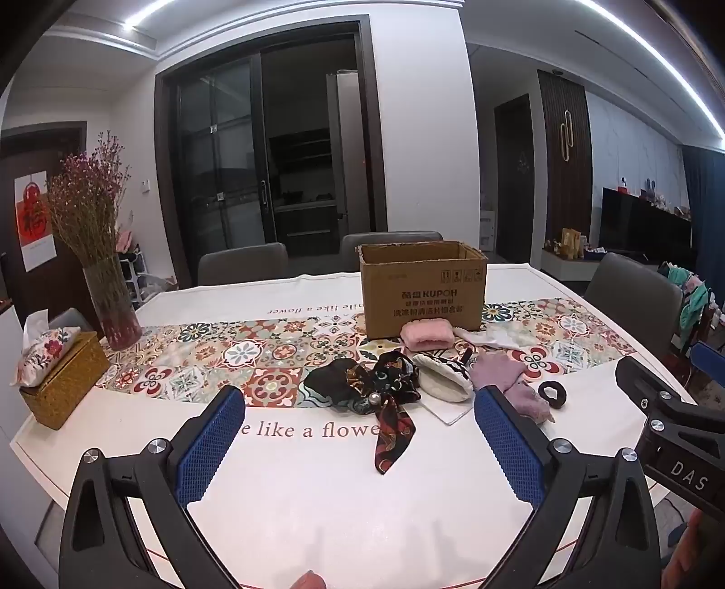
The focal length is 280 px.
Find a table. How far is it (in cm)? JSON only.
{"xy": [316, 499], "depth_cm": 25.1}
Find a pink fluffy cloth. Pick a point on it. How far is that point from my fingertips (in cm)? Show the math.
Where the fingertips would meet: at (358, 381), depth ≈ 13.1 cm
Pink fluffy cloth: at (426, 333), depth ≈ 47.6 cm
Forward = object depth − fingertip depth = 47.6 − 13.1 = 34.5 cm
Right of the fingertips ≈ 11.7 cm
Down from the fingertips ≈ 0.9 cm
Distance = √(forward² + right² + down²) = √(34.5² + 11.7² + 0.9²) = 36.4 cm
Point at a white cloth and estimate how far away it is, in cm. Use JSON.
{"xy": [487, 338], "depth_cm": 47.8}
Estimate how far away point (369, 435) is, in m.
0.33
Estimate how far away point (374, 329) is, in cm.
52.3
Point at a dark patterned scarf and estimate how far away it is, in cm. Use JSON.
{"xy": [385, 399], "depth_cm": 36.4}
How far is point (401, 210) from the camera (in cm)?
157.7
